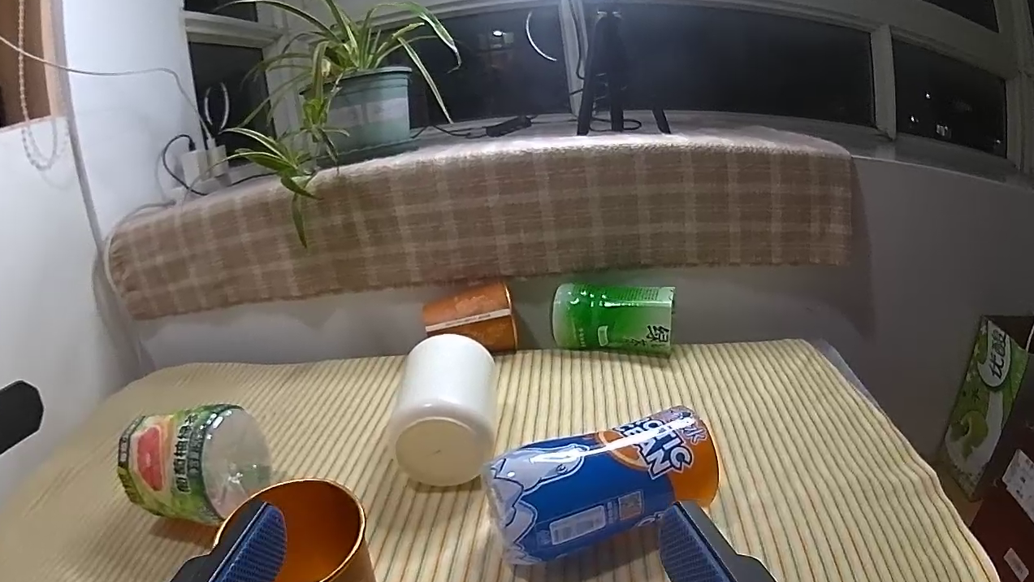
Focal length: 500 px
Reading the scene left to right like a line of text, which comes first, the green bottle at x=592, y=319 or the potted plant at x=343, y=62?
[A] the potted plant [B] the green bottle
A
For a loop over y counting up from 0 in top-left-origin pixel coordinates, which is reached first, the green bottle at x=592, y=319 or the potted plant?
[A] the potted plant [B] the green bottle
A
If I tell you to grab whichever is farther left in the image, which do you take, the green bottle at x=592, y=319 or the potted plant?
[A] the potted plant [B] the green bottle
A
